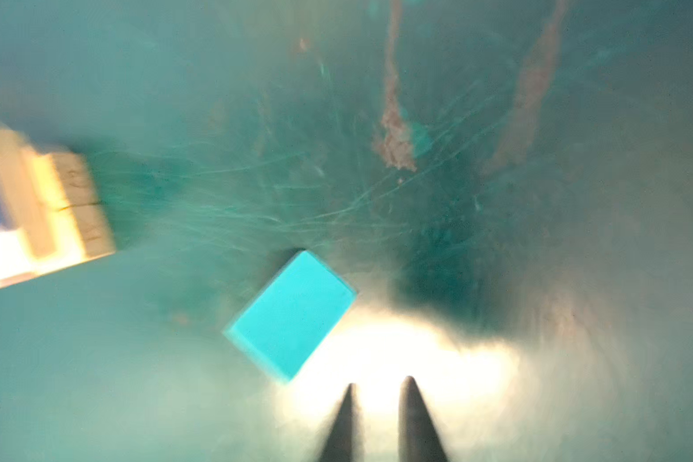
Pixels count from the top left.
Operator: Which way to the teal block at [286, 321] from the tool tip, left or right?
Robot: left
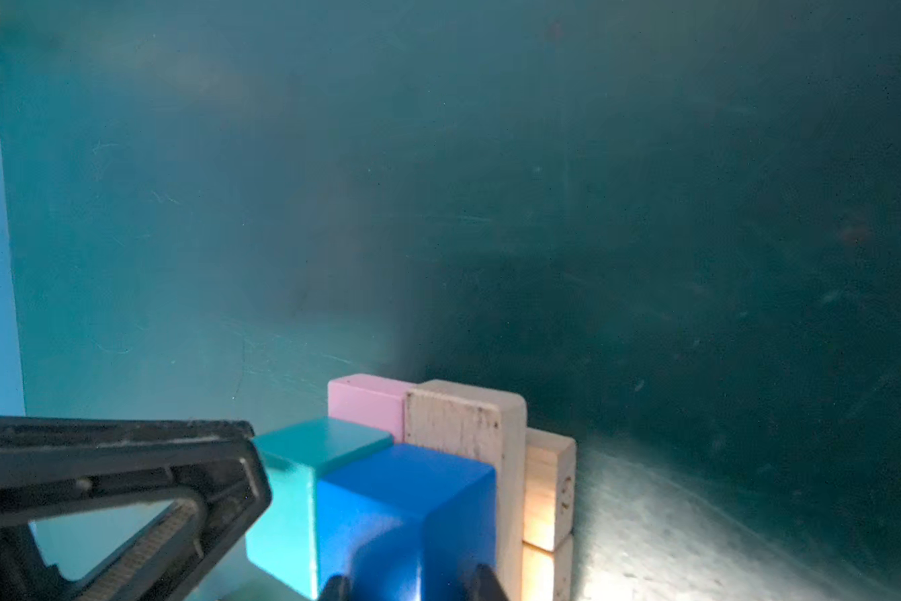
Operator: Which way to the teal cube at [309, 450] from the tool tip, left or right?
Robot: left
